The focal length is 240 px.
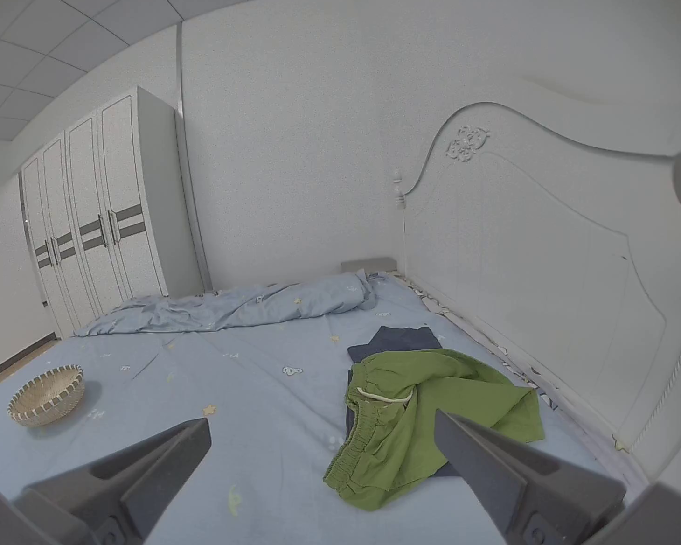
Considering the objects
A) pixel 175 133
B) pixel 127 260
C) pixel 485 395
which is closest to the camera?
pixel 485 395

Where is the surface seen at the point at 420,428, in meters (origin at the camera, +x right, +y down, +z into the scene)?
(0.128, 0.233, 0.317)

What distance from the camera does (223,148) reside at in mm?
1695

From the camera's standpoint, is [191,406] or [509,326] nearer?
[191,406]

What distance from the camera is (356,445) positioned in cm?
28.6

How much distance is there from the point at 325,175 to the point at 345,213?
0.334 m

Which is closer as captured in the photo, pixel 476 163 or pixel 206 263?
pixel 476 163

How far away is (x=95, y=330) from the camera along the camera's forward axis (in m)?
0.871

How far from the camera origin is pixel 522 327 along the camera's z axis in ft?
1.617

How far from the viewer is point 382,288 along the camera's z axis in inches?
45.26

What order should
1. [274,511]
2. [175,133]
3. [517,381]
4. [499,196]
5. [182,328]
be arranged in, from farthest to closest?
[175,133]
[182,328]
[499,196]
[517,381]
[274,511]

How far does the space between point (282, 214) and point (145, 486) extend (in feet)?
6.316

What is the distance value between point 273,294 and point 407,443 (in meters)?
0.866

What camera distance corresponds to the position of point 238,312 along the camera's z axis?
2.985 ft

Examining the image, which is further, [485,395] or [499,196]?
[499,196]

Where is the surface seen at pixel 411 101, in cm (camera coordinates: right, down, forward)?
(32.2, -75.2, 94.0)

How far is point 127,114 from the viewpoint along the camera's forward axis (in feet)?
3.543

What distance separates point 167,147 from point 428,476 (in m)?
2.265

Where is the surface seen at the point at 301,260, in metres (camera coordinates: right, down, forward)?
(-0.312, -0.098, 1.927)

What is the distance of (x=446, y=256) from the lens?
2.845 ft

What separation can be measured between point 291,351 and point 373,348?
0.237 metres

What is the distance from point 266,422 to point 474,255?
703mm

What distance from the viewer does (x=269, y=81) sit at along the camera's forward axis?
1.605 meters
